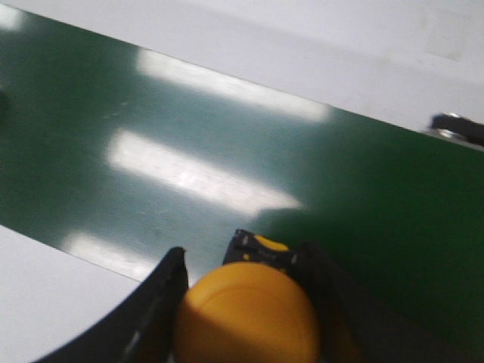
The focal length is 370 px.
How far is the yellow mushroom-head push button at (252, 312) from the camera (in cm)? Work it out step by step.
Actual span ~ 3.3 cm
Endpoints: (178, 312), (314, 312)
Apparent span = 314 - 178 = 136 px
Distance = focal length * actual span / apparent span = 370 * 3.3 / 136 = 9.0 cm
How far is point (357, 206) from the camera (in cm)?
23.1
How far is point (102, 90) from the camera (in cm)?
26.4
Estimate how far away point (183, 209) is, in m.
0.25
